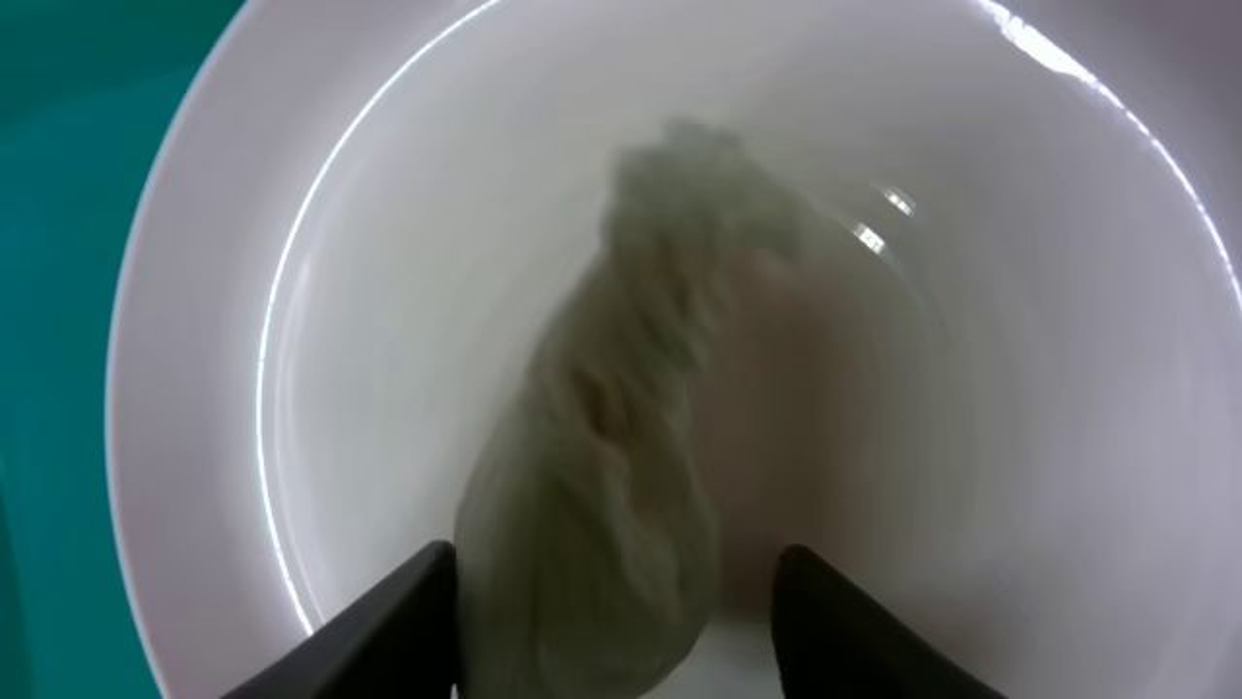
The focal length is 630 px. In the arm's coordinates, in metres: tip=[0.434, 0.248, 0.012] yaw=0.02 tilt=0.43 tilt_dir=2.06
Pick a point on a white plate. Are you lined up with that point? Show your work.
White plate: pixel (363, 243)
Spot straight below the gripper: (614, 578)
Gap right in the image ≈ -0.045 m
Gap up in the image ≈ 0.052 m
Image right, in the arm's axes = (cos(yaw), sin(yaw)) = (cos(0.02), sin(0.02)) = (1.000, 0.020)
Image up, in the arm's axes = (-sin(yaw), cos(yaw)) = (-0.020, 1.000)
Move = gap right × image right + gap up × image up = -0.045 × (1.000, 0.020) + 0.052 × (-0.020, 1.000) = (-0.046, 0.051) m
Goal = tip + move = (0.434, 0.248) + (-0.046, 0.051) = (0.388, 0.299) m
Length of the move = √((-0.046)² + 0.051²) = 0.069 m
Lined up (within 0.02 m)? 0.069 ≥ 0.02, so no
